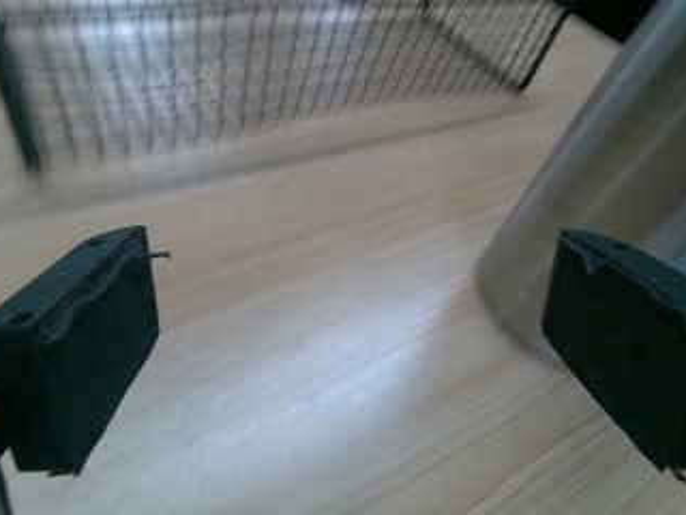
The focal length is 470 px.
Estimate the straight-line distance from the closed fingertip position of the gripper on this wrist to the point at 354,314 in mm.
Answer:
109

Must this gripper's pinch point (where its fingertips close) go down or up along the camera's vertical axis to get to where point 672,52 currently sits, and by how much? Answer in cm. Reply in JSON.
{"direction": "up", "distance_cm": 6.4}

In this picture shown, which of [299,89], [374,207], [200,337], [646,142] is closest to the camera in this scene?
[646,142]

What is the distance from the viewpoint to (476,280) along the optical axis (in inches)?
9.74

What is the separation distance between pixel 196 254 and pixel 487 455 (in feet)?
0.511

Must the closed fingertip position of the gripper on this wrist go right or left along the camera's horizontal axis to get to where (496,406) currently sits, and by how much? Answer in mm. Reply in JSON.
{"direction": "right", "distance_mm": 61}

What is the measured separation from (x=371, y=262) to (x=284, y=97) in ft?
0.487

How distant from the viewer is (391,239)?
0.833ft

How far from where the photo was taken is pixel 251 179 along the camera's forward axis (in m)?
0.262

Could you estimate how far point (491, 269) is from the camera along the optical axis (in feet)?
0.767

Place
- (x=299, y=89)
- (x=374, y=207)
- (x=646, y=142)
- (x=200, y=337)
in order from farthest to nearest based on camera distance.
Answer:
(x=299, y=89) > (x=374, y=207) > (x=200, y=337) > (x=646, y=142)

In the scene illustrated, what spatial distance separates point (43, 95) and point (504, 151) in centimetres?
30.1

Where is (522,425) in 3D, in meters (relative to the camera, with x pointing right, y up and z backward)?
(0.075, -0.071, -0.199)

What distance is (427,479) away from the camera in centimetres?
17.7

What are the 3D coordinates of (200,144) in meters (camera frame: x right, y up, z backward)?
(-0.085, 0.067, -0.272)

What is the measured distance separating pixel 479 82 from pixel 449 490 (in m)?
0.321

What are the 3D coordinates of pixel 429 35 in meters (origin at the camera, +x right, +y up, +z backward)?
(0.079, 0.204, -0.429)

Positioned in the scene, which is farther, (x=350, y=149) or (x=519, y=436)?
(x=350, y=149)

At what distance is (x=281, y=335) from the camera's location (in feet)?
0.668

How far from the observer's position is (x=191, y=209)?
0.239m

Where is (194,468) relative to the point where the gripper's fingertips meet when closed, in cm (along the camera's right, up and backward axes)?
(-5.8, -7.3, -5.1)

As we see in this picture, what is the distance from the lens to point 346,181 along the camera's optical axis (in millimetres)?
276

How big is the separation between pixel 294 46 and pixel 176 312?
0.251 m

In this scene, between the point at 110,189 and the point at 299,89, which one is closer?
the point at 110,189

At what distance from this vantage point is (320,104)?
1.059 feet

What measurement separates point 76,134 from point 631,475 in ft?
1.050
